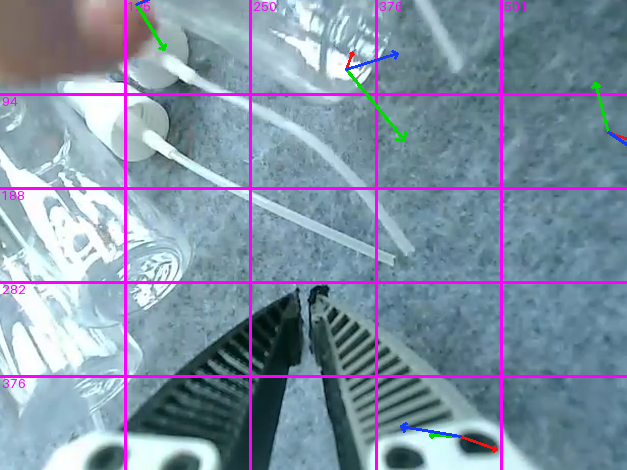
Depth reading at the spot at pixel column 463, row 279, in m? 0.124
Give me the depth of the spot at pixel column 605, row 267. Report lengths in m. 0.110
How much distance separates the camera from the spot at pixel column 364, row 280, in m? 0.136
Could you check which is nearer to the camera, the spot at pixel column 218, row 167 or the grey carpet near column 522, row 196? grey carpet near column 522, row 196
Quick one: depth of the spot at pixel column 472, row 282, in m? 0.123
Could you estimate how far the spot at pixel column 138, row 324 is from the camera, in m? 0.173
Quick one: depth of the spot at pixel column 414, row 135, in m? 0.128
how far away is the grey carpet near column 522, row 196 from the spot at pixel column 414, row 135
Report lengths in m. 0.033
